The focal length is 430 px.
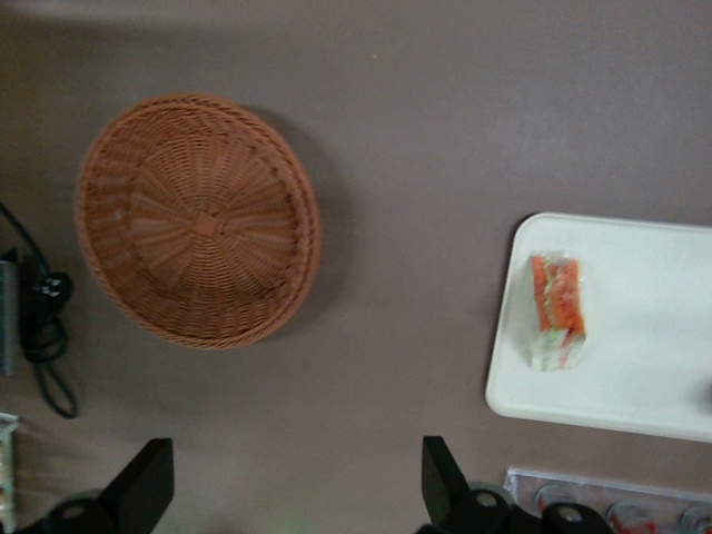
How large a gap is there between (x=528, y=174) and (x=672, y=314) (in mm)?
241

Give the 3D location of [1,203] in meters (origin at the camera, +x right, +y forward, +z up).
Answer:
(-0.468, 0.563, 0.091)

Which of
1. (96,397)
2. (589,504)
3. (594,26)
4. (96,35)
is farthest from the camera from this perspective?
(96,397)

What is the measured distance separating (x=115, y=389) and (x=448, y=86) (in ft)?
1.994

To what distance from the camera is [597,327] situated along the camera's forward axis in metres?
0.520

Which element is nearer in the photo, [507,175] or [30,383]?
[507,175]

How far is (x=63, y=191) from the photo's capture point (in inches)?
21.62

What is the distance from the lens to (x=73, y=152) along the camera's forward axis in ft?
1.752

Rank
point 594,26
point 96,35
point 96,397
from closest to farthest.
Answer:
point 594,26 < point 96,35 < point 96,397

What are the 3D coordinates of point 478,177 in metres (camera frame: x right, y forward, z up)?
(0.137, 0.491, 0.108)

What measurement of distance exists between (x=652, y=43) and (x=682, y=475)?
528mm

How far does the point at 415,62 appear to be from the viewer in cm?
46.6

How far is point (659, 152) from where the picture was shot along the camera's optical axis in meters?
0.463

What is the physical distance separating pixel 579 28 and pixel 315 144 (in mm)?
301

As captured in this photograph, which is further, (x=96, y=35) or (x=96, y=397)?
(x=96, y=397)

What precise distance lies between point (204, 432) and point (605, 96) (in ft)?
2.188

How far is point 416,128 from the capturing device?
48.4 cm

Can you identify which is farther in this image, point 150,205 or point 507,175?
point 150,205

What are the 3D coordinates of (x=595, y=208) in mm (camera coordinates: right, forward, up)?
(268, 486, 72)

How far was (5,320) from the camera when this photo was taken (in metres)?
0.518

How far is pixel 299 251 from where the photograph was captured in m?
0.504

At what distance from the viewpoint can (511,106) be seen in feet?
1.533

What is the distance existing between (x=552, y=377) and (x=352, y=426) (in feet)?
0.892
